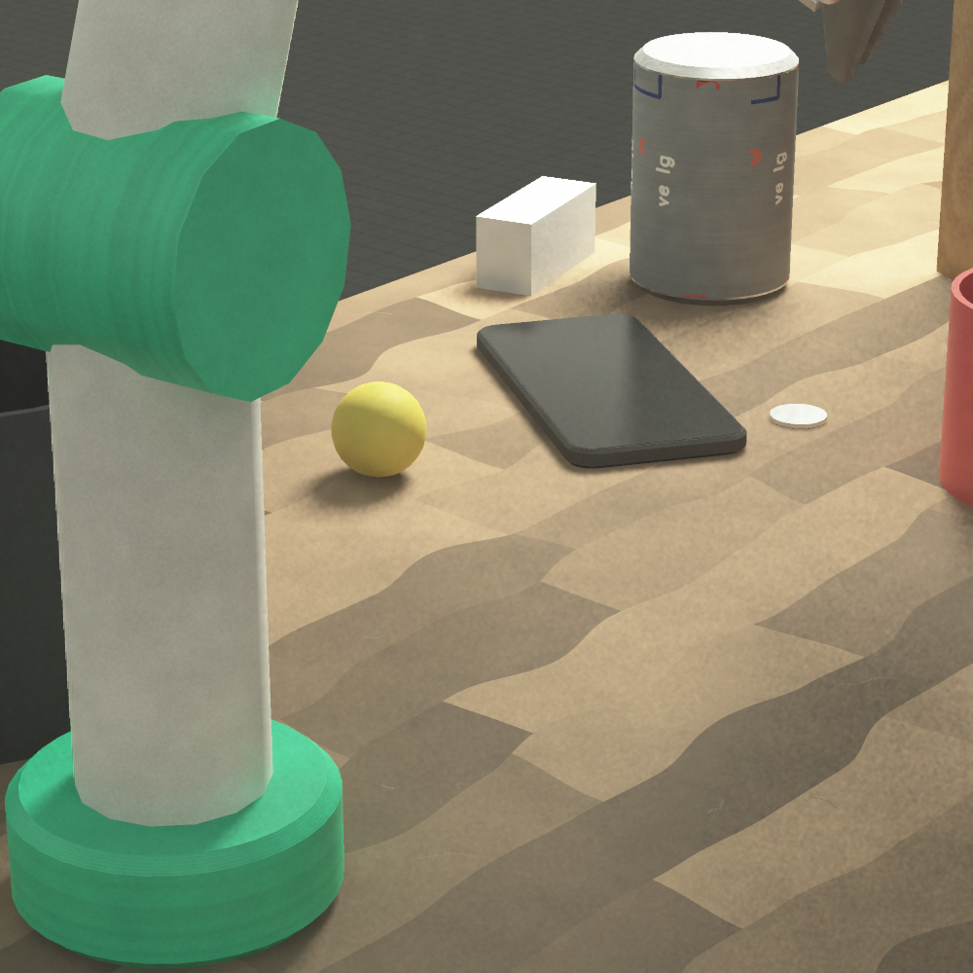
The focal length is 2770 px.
> What distance is there between the can located at 712,167 and the block located at 535,235? Spell it out.
Nine centimetres.
> Along the viewing direction, how far away is the ball located at 378,429? Spell it out.
One hundred five centimetres.
> what is distance between the phone located at 609,391 and the spot at pixel 530,270
Spell it out.
Fifteen centimetres.
> the depth at the spot at pixel 234,617? Spell it out.
Seventy-four centimetres.
